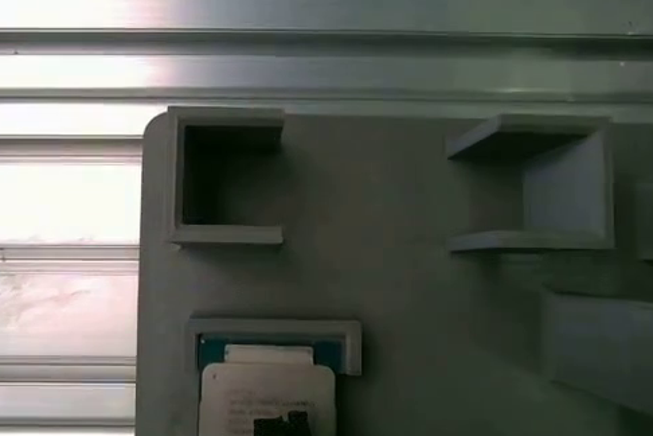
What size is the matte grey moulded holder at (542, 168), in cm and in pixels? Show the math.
Actual span ≈ 4.7 cm
Edges: (466, 184), (611, 180)
Span in the image = √((611 - 466)² + (184 - 180)²) = 145 px
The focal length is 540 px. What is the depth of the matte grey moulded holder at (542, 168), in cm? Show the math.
Distance = focal length × actual span / span in the image = 540 × 4.7 / 145 = 17.5 cm
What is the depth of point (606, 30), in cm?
19.9
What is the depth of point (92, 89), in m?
0.20
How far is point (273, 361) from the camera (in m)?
0.17
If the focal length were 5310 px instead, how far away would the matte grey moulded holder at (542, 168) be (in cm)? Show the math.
Distance = focal length × actual span / span in the image = 5310 × 4.7 / 145 = 172.1 cm
